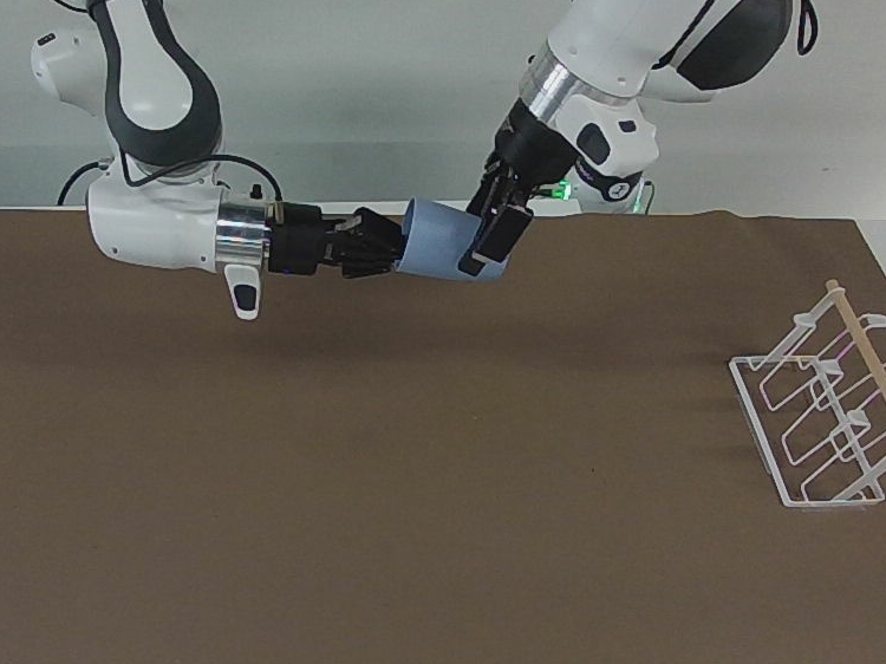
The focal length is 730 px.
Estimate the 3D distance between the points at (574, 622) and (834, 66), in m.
1.62
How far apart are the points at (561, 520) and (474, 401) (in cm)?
20.3
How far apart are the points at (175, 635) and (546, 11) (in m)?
1.47
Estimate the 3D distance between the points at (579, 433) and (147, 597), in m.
0.60
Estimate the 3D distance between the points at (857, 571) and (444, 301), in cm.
64.4
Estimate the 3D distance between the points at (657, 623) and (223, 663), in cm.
50.6
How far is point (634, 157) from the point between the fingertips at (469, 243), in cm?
20.8
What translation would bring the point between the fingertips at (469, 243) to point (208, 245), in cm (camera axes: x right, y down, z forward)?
-26.3, 0.6, -3.2
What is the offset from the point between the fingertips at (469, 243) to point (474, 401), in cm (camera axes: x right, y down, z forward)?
4.4, 18.0, 27.9
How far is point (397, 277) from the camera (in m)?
1.17
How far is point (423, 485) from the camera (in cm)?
95.4
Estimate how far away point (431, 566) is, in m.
0.89
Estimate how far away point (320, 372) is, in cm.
105.3
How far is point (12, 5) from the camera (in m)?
1.56
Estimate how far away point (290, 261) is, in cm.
74.2
